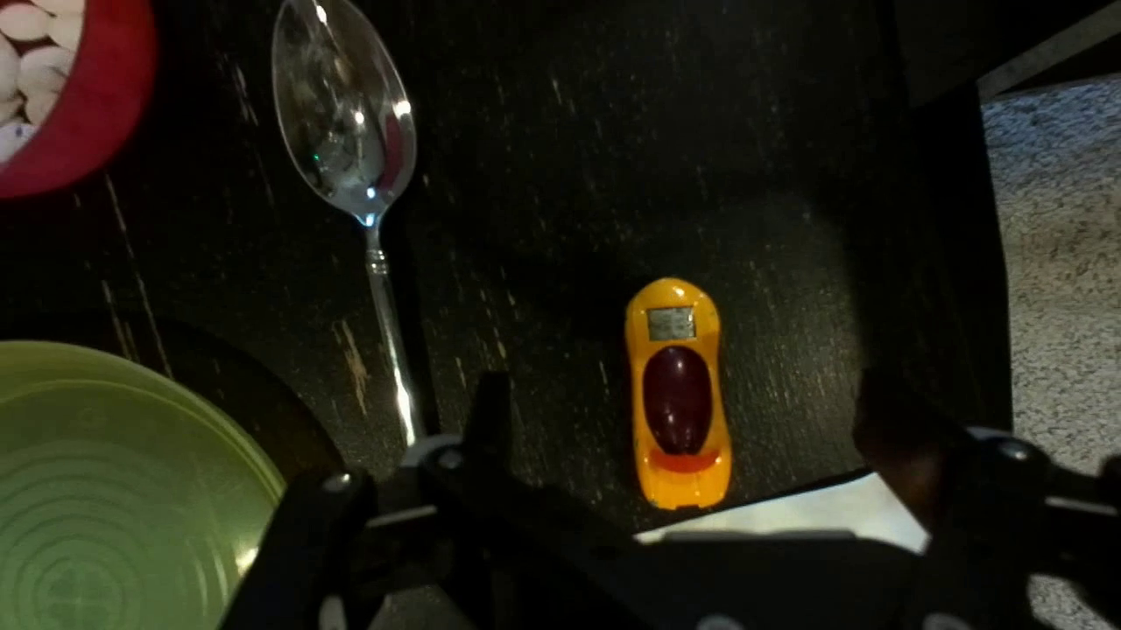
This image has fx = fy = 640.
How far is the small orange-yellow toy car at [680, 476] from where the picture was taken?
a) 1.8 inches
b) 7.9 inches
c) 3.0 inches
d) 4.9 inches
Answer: b
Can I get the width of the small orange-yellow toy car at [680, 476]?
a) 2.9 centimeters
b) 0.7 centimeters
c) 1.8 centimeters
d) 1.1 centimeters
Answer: a
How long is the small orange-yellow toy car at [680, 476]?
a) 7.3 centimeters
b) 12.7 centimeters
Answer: a
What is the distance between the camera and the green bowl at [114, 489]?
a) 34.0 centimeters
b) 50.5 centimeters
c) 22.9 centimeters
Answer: c
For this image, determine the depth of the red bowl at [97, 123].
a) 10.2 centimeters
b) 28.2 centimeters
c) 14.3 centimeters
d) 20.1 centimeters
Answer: d
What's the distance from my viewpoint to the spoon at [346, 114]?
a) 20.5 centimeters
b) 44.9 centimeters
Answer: a
